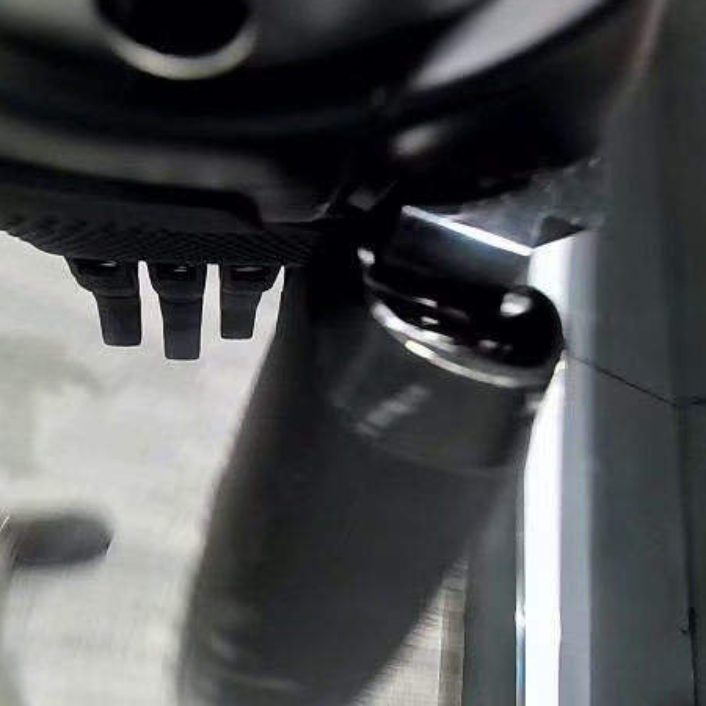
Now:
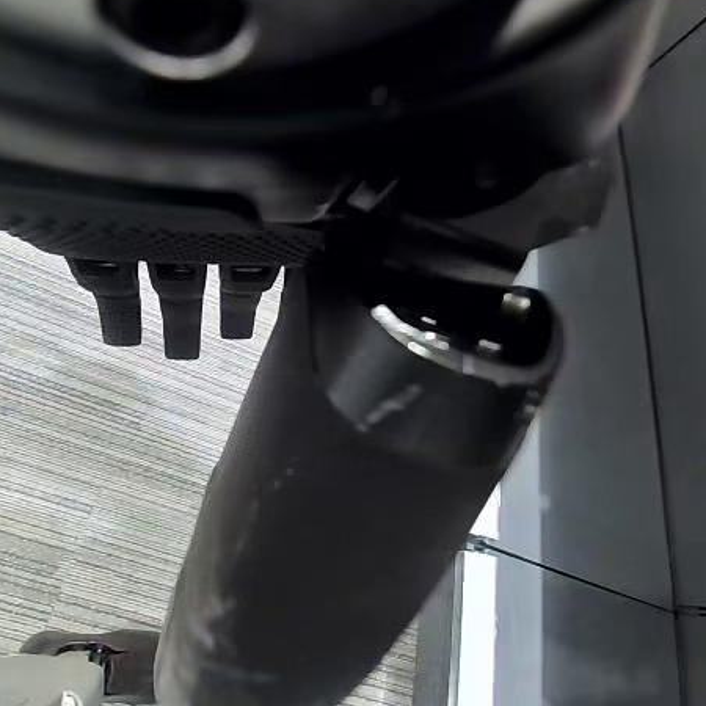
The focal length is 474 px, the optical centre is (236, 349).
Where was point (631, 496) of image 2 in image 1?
[636, 305]
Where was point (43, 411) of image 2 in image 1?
hidden
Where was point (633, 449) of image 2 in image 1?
[638, 269]
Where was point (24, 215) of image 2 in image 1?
on the gripper
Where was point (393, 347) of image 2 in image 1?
on the gripper
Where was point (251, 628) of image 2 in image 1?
on the gripper
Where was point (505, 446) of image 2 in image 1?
on the gripper
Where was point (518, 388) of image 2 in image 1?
on the gripper
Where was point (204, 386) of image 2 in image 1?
hidden
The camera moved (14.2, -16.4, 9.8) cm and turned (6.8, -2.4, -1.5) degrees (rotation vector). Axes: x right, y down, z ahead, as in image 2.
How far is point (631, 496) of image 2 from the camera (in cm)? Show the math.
In image 1: (636, 305)
Lens distortion: small
Without the rotation = (636, 305) rotated by (-6.8, 2.4, 1.5) degrees = (670, 372)
Shift in y = 372 - 496 = -124 px
Pixels from centre = 372 - 349 = 23 px
Depth = (focal length * move down - pixels from centre * move ahead) / shift = (474 * (-16.4) - 23 * 9.8) / (-124) = (-7773.6 - 225.4) / (-124) = -7999 / (-124) = 64.5 cm
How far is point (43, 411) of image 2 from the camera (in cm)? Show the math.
In image 1: hidden, so can't triangulate
Depth ≈ 58.8 cm
